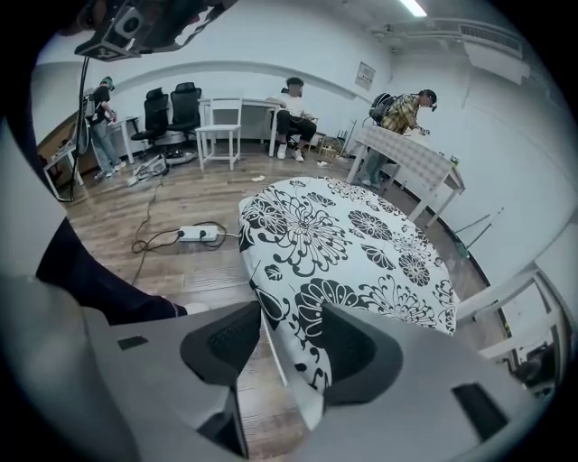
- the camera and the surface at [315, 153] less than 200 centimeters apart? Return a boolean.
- false
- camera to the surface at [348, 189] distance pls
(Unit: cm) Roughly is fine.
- ~31 centimeters
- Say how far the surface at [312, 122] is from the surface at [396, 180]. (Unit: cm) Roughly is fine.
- ~225 centimeters
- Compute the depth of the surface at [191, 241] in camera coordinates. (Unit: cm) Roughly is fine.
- ~66 centimeters
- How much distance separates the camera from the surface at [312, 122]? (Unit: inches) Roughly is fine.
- ~61 inches
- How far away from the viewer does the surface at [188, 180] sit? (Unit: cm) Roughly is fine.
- ~108 centimeters
